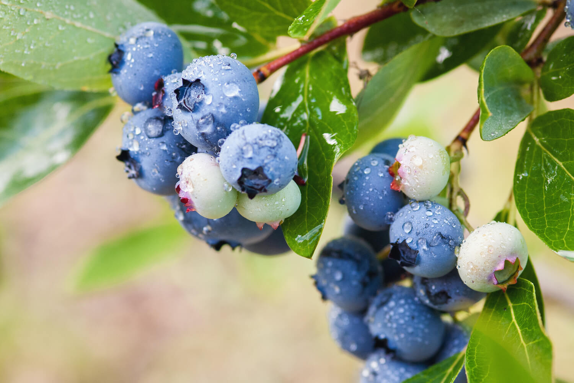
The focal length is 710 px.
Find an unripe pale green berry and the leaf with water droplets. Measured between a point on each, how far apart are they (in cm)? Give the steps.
Unripe pale green berry: pixel (492, 257), depth: about 11.4 cm
Leaf with water droplets: pixel (324, 130), depth: about 12.6 cm
Difference in the image plane: about 3.4 cm
Depth difference = 12.6 - 11.4 = 1.2 cm
Total distance = sqrt(difference in the image plane^2 + depth difference^2) = sqrt(3.4^2 + 1.2^2) = 3.6 cm
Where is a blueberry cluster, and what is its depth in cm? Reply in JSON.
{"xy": [203, 141], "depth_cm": 11.3}
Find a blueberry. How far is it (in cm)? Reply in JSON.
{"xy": [219, 227], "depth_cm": 13.5}
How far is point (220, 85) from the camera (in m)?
0.112
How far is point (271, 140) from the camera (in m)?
0.109
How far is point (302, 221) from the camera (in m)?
0.120
